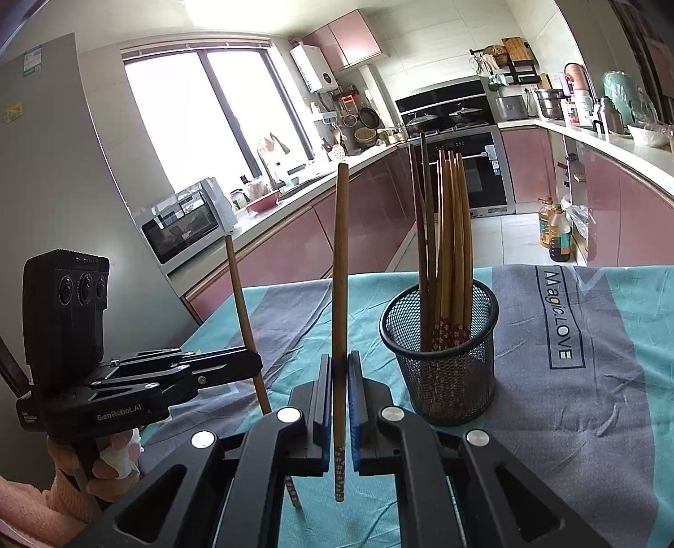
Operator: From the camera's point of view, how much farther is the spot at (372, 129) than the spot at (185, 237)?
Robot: ~158 centimetres.
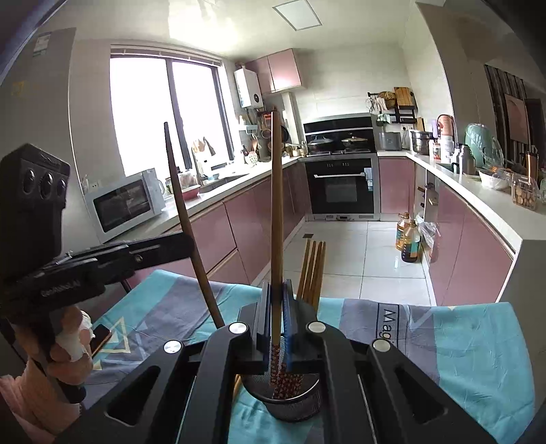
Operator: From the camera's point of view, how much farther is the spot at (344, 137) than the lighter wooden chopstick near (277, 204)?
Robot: ~202 centimetres.
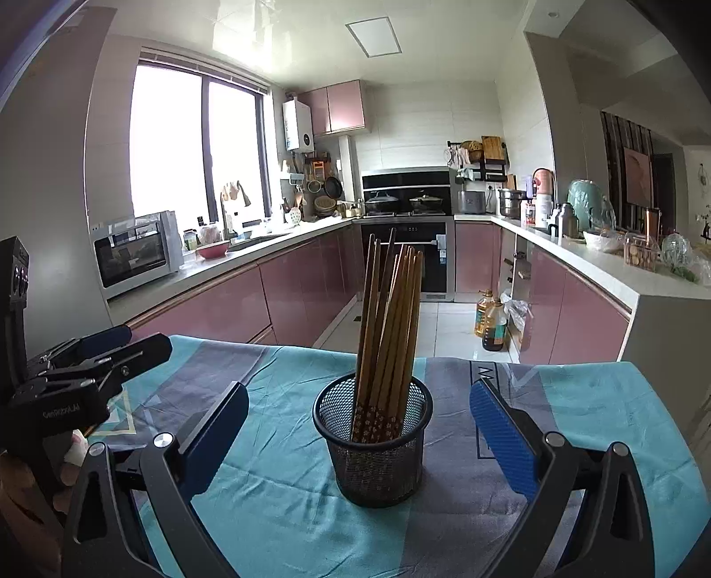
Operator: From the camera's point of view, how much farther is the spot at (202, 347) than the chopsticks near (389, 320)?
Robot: ~23 centimetres.
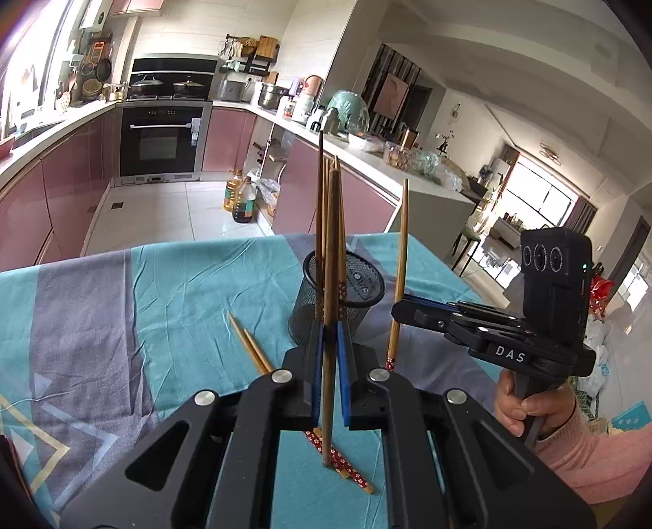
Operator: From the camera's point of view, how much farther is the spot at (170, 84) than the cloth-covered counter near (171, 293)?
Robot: ~120 centimetres.
